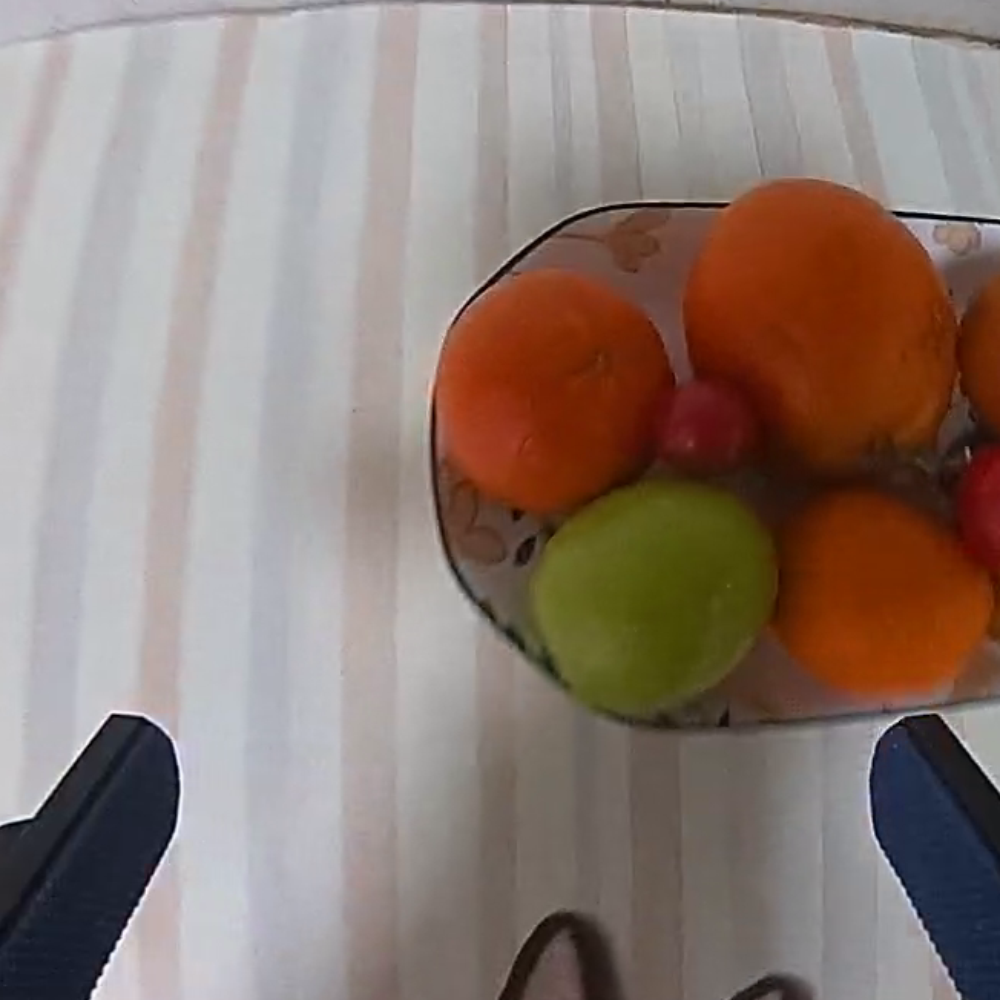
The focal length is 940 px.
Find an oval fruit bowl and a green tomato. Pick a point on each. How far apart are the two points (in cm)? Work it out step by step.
Oval fruit bowl: at (644, 249), depth ≈ 28.0 cm
Green tomato: at (652, 589), depth ≈ 20.8 cm
Offset in the image plane ≈ 9.3 cm
Depth offset = 28.0 - 20.8 = 7.2 cm
Straight-line distance = sqrt(offset in the image plane^2 + depth offset^2) = sqrt(9.3^2 + 7.2^2) = 11.8 cm
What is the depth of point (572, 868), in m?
0.250
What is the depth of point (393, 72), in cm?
32.8
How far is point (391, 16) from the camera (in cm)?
33.6
